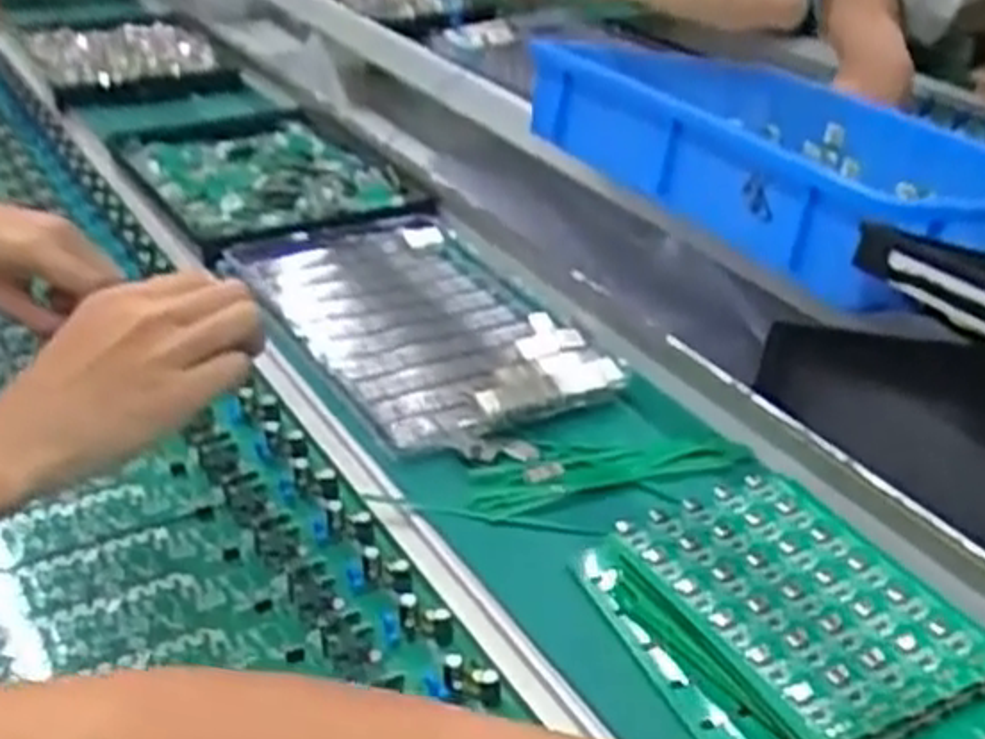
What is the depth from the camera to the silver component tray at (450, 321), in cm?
82.7
